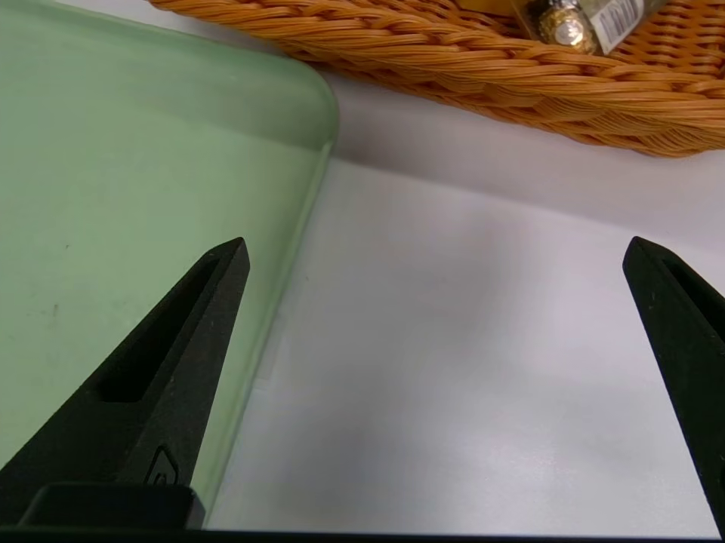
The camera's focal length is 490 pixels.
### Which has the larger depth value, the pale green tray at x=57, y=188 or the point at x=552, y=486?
The pale green tray at x=57, y=188.

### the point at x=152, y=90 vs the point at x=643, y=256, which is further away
The point at x=152, y=90.

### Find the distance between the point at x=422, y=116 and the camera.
25.6 cm.

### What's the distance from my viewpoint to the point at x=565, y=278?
23.0 cm.

